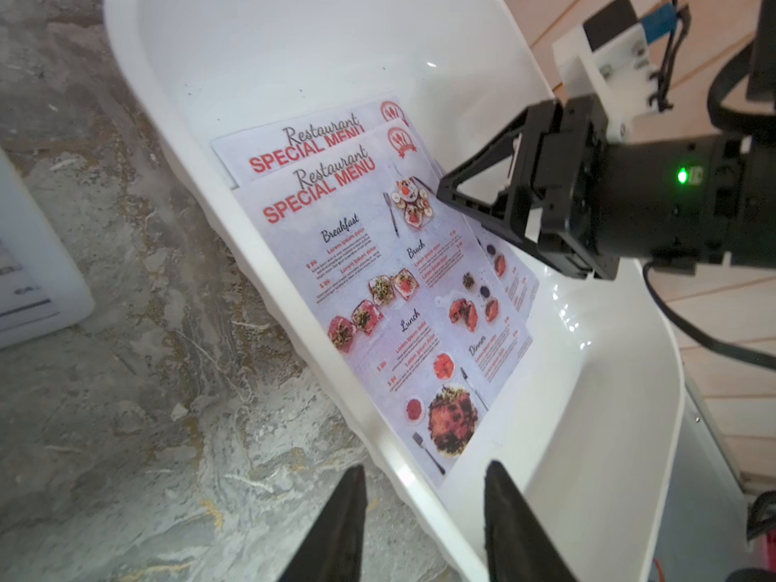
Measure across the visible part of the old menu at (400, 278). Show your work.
True size ~ 21.2 cm
Endpoints: (300, 127), (488, 410)
Size in the image = sqrt((488 - 300)**2 + (410 - 127)**2) = 340 px
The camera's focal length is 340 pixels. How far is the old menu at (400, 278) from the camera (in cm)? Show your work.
Depth = focal length * true size / size in the image = 340 * 21.2 / 340 = 21.2 cm
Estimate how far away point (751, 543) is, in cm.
43.8
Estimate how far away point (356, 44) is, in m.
0.216
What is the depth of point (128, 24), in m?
0.104
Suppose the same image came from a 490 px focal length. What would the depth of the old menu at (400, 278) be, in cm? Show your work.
Depth = focal length * true size / size in the image = 490 * 21.2 / 340 = 30.6 cm
